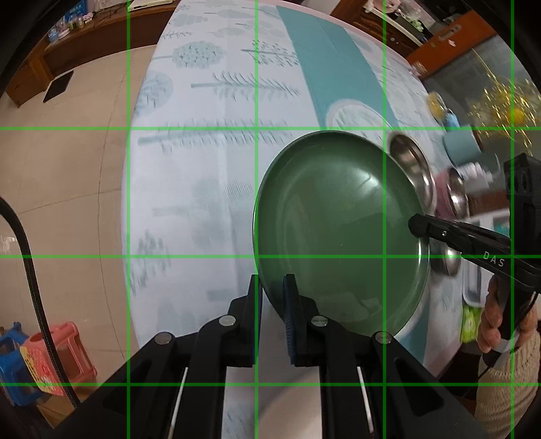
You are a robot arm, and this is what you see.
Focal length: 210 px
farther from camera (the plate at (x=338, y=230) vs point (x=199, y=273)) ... Point (x=199, y=273)
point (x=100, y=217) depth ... 172mm
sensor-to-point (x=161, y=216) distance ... 194mm
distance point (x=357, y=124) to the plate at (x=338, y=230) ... 252mm
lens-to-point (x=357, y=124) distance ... 301mm
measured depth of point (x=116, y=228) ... 177mm
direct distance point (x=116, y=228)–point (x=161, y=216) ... 55mm
